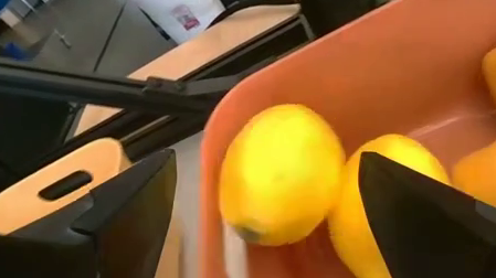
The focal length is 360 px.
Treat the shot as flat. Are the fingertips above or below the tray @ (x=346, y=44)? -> Below
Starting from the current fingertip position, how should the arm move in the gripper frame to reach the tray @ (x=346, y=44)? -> 1.7 in right, 0.8 in up and 3.0 in forward
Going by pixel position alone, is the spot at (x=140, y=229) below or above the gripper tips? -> Below
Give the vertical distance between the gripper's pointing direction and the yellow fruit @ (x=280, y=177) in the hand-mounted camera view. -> 0.8 in down
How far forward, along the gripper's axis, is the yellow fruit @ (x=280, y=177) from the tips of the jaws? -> About 1.0 in
